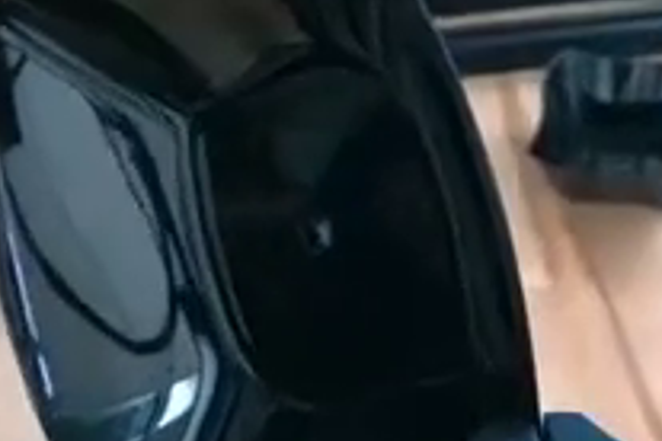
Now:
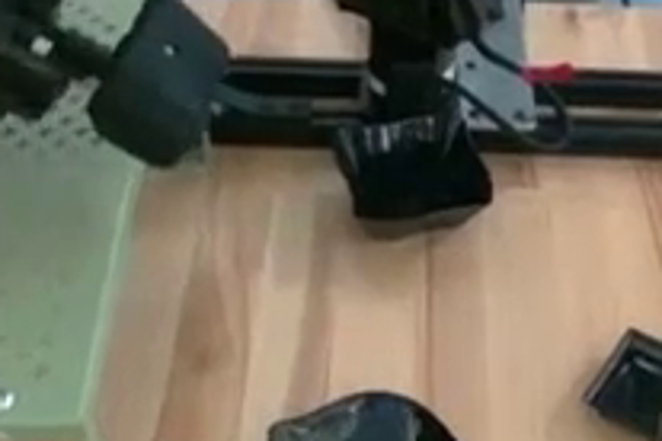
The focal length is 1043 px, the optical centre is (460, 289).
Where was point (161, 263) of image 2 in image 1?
out of view
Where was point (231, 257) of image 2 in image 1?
out of view
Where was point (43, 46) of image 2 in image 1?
out of view
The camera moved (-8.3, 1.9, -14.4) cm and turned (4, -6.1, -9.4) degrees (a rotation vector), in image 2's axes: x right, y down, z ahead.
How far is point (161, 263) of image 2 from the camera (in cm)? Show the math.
Match in image 1: out of view, so can't triangulate
Depth by eye: about 61.7 cm
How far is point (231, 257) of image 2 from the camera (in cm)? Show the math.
Match in image 1: out of view, so can't triangulate
Depth by eye: about 62.3 cm
